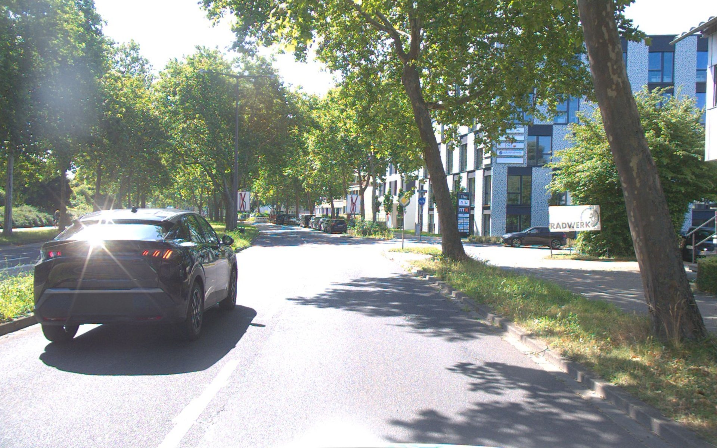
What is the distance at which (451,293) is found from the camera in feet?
43.5

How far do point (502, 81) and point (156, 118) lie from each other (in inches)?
1391

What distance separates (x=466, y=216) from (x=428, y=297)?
136 ft

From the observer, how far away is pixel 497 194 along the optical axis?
56.7m

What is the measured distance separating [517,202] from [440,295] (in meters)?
45.8

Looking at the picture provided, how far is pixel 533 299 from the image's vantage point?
1109 cm

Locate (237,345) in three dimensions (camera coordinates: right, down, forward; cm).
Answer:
(-158, 149, 751)

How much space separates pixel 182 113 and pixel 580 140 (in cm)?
2975

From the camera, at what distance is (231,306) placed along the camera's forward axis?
9990 mm

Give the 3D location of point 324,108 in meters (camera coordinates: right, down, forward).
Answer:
(-3.42, -9.26, 52.23)

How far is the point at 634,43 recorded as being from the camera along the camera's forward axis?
6.24 meters

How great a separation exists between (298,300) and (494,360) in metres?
5.87

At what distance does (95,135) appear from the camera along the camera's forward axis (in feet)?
152

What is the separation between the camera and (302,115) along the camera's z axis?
4827 centimetres

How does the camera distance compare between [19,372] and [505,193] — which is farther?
[505,193]

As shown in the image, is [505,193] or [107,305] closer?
[107,305]

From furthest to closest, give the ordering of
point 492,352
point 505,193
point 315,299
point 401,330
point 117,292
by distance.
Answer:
point 505,193 → point 315,299 → point 401,330 → point 492,352 → point 117,292

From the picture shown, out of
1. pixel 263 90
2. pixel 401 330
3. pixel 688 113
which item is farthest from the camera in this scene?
pixel 263 90

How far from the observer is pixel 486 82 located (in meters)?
21.4

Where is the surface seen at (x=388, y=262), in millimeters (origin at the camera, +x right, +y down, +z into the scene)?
(931, 1516, 22837)

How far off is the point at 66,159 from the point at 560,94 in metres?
35.9

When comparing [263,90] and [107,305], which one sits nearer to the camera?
[107,305]

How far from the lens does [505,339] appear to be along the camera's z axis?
8.08 metres
